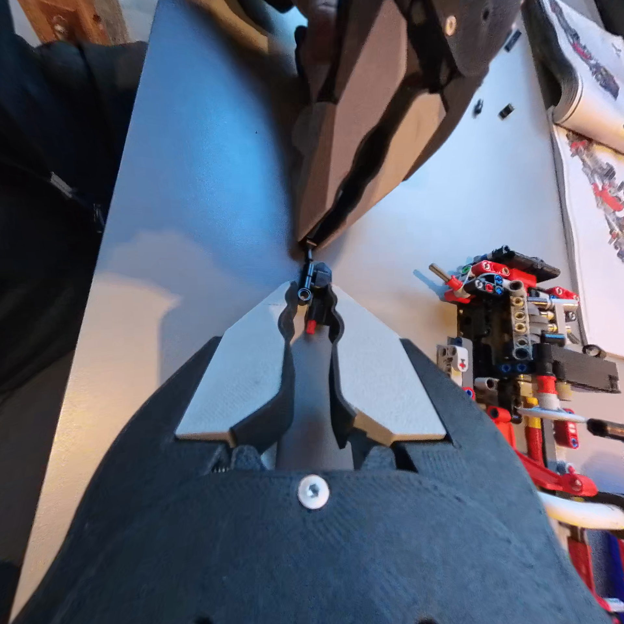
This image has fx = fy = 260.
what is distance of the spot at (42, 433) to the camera roughly 17.8cm
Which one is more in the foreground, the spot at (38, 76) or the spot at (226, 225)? the spot at (226, 225)
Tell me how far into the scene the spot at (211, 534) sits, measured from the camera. roughly 4.4cm
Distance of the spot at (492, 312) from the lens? roughly 16.7cm
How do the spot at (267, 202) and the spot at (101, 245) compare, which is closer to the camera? the spot at (101, 245)
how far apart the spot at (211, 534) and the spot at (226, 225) roughly 14.2cm
